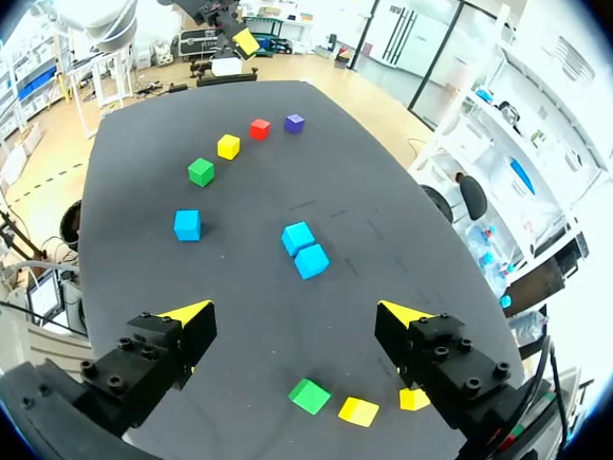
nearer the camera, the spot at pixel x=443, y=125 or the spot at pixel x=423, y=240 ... The spot at pixel x=423, y=240.
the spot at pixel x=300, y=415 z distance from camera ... 18.9 cm.
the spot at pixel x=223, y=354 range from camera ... 20.9 cm.
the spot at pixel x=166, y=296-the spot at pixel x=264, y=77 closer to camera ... The spot at pixel x=166, y=296.
